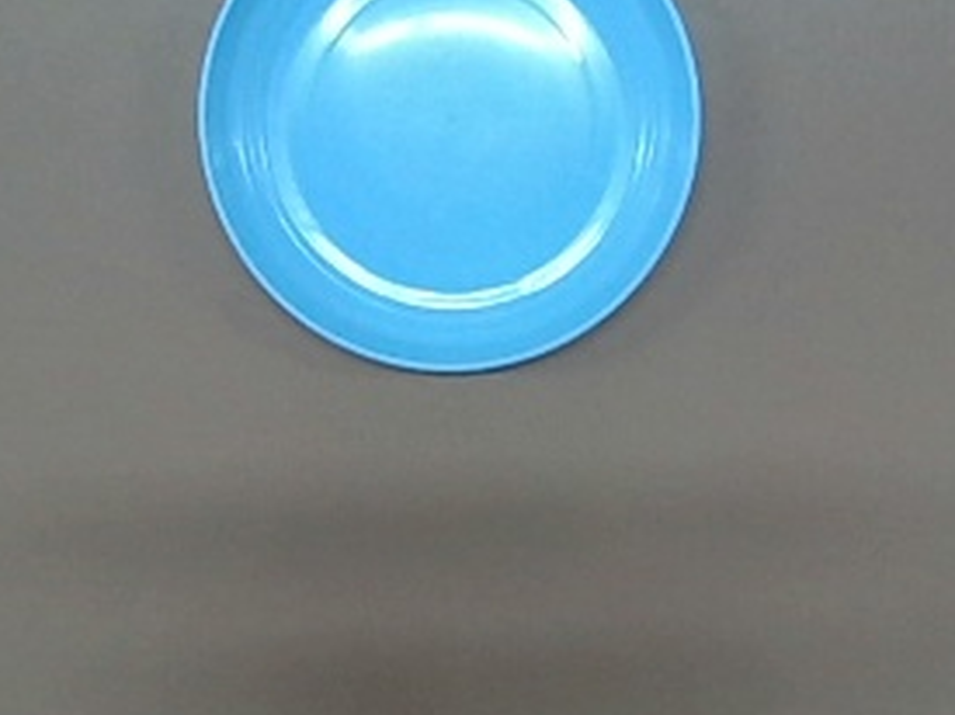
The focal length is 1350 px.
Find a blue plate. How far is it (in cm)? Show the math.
Pixel: (446, 112)
Endpoints: (199, 118), (699, 118)
Apparent size = 699 - 199 = 500 px
Physical size: about 19.8 cm
Depth = focal length * physical size / apparent size = 1350 * 19.8 / 500 = 53.5 cm
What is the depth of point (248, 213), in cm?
54.1
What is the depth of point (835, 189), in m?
0.557
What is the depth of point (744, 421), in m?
0.571
